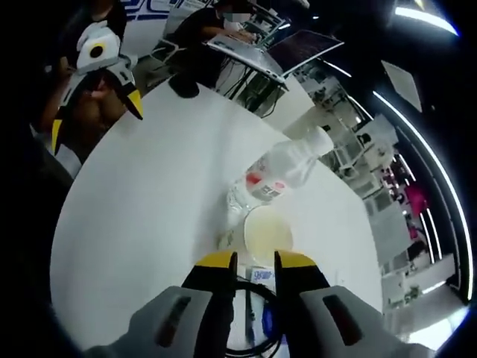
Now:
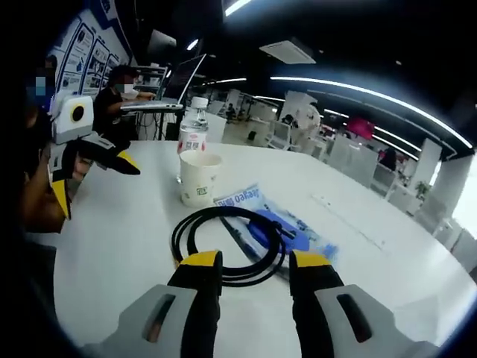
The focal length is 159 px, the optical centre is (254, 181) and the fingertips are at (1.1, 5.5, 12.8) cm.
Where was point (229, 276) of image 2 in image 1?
[229, 353]
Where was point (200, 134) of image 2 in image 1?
[288, 188]
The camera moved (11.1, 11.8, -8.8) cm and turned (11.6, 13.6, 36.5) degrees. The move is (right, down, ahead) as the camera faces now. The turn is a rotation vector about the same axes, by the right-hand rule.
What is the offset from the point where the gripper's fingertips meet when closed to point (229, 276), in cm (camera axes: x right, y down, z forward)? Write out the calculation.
Same point in image 1: (229, 353)
Lens distortion: too large to triangulate
Depth by eye ≈ 15.5 cm
Right of the camera ≈ -2.9 cm
Down from the camera ≈ 10.7 cm
From the fingertips = (right, down, depth) - fingertips = (-2.9, 10.7, 15.5) - (1.1, 5.5, 12.8) = (-4.0, 5.2, 2.7) cm
Would the fingertips close on that exact spot? no
